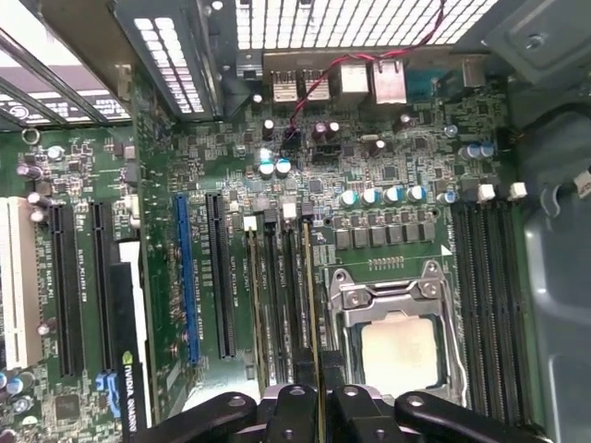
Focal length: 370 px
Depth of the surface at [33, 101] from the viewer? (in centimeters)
I'd estimate 16.9 centimeters.
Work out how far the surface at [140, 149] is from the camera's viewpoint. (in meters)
Maybe 0.136 meters.
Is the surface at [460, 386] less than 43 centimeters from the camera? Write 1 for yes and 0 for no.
1
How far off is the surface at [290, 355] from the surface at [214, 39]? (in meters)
They're about 0.165 meters apart.
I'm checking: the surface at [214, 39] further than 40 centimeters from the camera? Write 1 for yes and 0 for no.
0
